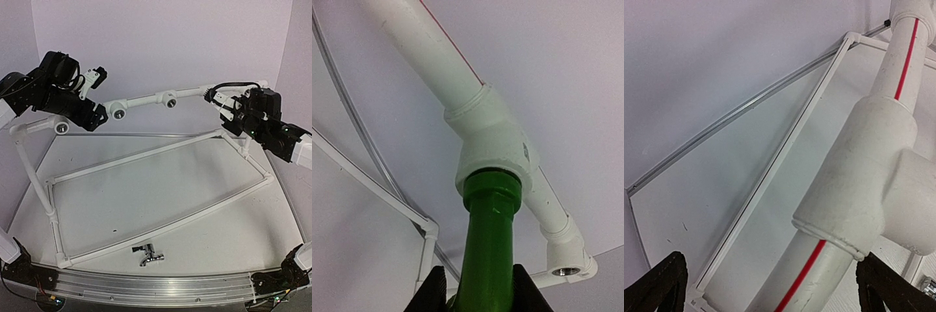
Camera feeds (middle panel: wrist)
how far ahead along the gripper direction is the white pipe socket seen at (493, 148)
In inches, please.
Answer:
1.4
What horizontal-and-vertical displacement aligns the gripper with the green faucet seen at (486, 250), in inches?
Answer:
right 0.0 and up 0.9
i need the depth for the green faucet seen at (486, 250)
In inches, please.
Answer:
3.1
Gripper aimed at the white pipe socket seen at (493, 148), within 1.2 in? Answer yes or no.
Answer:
No.
